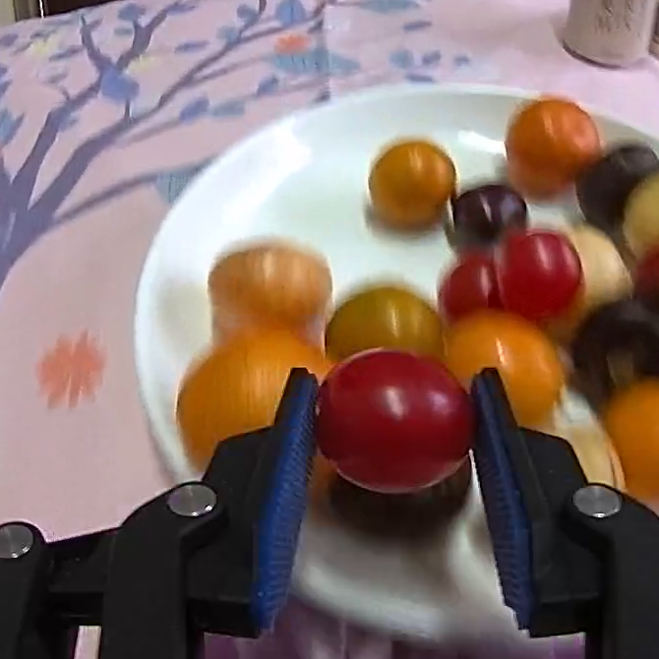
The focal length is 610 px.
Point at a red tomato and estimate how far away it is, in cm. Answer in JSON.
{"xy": [396, 420], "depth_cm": 10.5}
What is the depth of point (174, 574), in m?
0.06
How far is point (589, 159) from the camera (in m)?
0.26
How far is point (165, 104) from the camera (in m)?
0.36
